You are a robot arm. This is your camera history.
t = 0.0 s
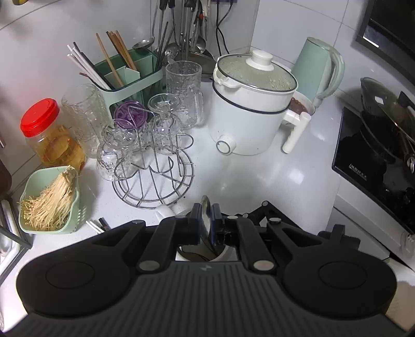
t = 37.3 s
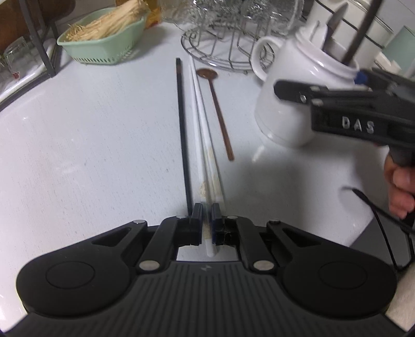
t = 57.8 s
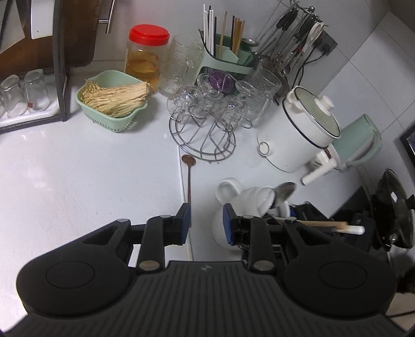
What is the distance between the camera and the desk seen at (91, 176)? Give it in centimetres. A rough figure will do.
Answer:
30
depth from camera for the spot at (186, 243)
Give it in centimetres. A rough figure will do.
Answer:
31
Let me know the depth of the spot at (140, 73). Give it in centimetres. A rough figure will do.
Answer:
38
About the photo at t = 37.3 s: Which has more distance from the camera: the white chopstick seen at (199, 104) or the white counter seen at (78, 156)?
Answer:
white chopstick
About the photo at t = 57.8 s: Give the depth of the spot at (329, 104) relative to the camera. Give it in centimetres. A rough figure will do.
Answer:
38
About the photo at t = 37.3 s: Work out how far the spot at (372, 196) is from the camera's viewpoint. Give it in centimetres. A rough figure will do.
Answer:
21
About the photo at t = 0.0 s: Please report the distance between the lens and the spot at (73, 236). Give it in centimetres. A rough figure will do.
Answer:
28
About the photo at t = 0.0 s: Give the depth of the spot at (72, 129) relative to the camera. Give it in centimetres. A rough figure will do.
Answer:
32
